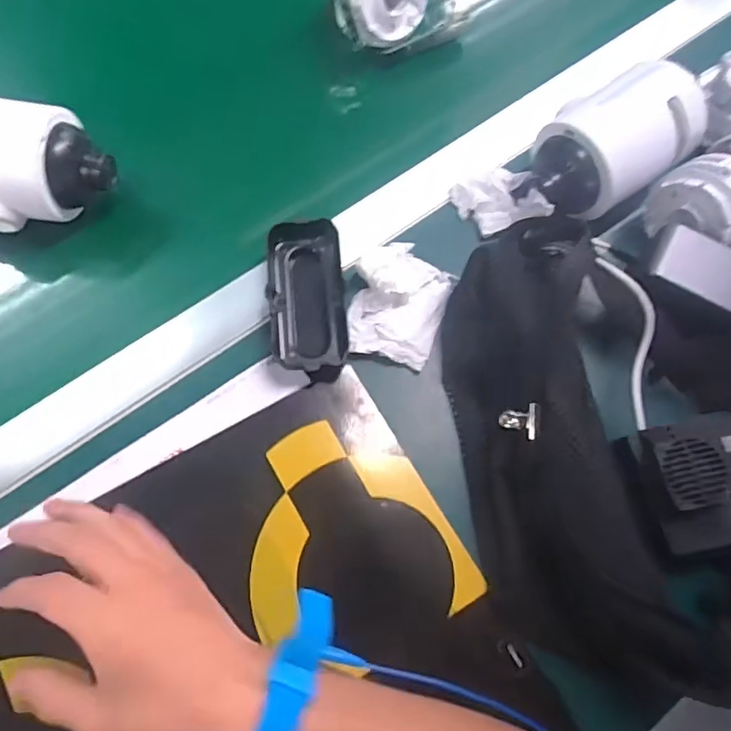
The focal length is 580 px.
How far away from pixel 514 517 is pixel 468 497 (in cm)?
4.2

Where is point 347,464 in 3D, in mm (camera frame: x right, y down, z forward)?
(-12, 65, 377)

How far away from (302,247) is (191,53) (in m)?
0.322

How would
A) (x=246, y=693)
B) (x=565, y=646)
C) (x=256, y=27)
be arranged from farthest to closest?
(x=256, y=27) > (x=565, y=646) > (x=246, y=693)

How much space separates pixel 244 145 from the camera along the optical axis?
63.3 cm

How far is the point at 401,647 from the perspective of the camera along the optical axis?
13.78 inches

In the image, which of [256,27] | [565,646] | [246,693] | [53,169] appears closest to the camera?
[246,693]

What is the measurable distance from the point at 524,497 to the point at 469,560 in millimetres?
55

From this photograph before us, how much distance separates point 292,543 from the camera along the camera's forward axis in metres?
0.362

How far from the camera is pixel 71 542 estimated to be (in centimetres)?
30.5

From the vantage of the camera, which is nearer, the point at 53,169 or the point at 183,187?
the point at 53,169

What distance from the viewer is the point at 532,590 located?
0.340m

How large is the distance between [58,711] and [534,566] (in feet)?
0.844

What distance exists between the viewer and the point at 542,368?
1.084ft

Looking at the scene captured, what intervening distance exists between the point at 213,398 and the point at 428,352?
0.149 meters

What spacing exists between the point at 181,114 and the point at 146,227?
123 millimetres

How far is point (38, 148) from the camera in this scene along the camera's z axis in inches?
14.63

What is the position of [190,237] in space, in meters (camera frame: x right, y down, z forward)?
(-0.191, -0.140, 0.634)

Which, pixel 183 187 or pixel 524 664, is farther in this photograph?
pixel 183 187

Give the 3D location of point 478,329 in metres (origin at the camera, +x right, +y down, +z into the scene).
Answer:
(0.072, -0.023, 0.371)

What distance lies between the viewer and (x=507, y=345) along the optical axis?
348 millimetres

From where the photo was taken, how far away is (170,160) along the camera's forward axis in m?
0.619

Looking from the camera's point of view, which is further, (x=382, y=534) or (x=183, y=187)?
(x=183, y=187)
